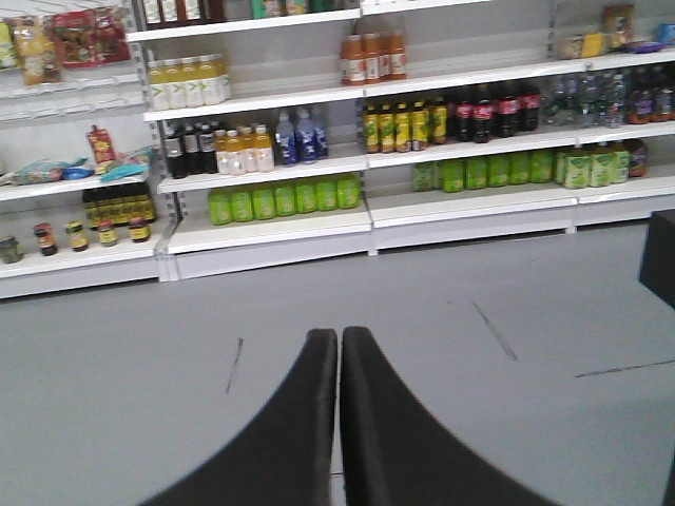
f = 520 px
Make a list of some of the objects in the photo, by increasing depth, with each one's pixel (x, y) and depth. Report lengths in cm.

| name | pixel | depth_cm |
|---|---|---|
| yellow bottle | [173, 72] | 211.8 |
| pale yellow bottle | [157, 76] | 212.1 |
| yellow bottle | [190, 71] | 212.3 |
| white metal shelf | [299, 96] | 219.0 |
| white metal shelf | [29, 191] | 219.1 |
| yellow bottle | [234, 144] | 220.9 |
| orange juice bottle | [262, 142] | 221.2 |
| dark soda bottle | [482, 113] | 225.5 |
| blue bottle | [285, 138] | 226.0 |
| blue bottle | [304, 129] | 226.2 |
| dark soda bottle | [463, 111] | 229.8 |
| white metal shelf | [96, 255] | 230.1 |
| dark soda bottle | [506, 115] | 231.0 |
| blue bottle | [321, 142] | 231.5 |
| dark soda bottle | [529, 94] | 234.4 |
| white metal shelf | [347, 157] | 235.9 |
| small brown jar | [139, 230] | 237.5 |
| white metal shelf | [193, 233] | 240.6 |

